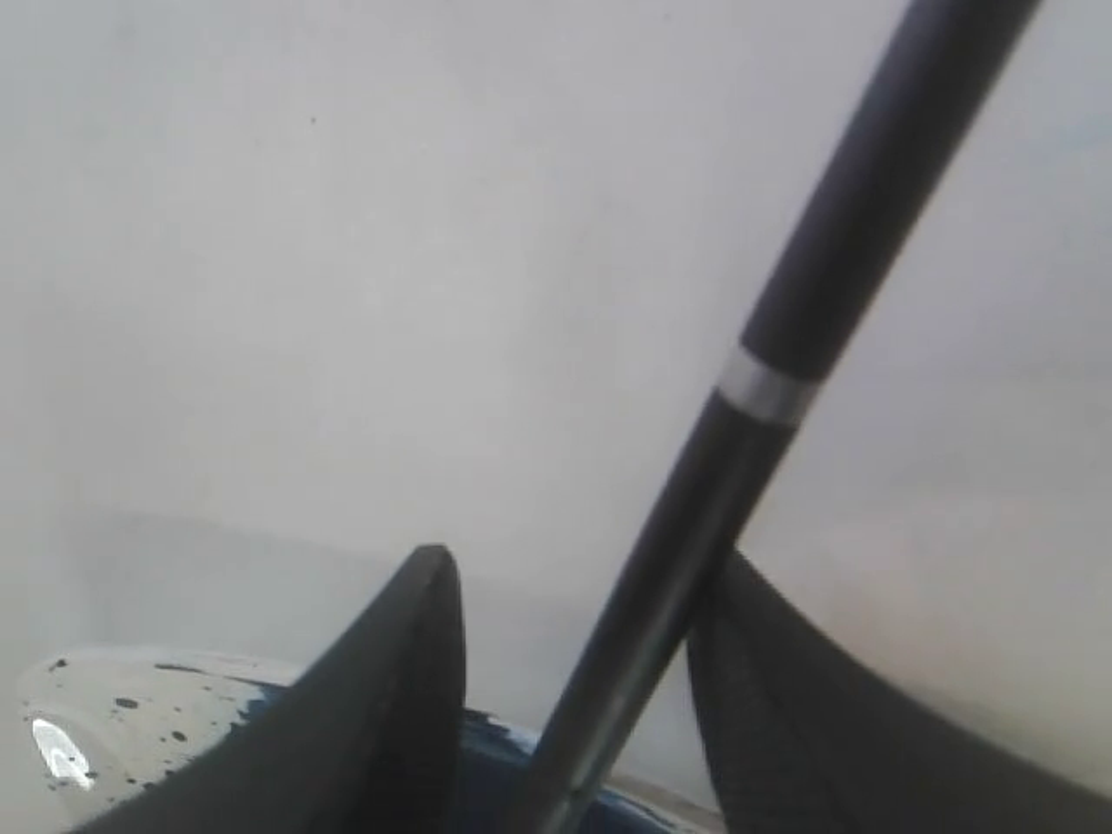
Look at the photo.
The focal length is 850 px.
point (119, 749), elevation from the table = 1.5 cm
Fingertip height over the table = 2.9 cm
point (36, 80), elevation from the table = 0.0 cm
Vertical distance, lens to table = 12.0 cm
